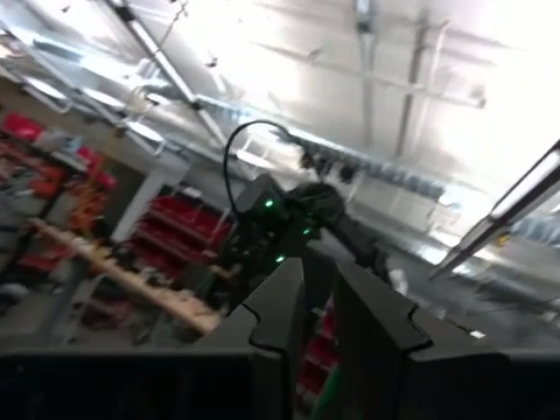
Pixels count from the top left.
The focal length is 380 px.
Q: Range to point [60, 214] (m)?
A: Approx. 3.14 meters.
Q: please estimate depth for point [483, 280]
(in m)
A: Approx. 4.42 meters.
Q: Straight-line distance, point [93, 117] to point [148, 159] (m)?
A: Approx. 0.94 meters.
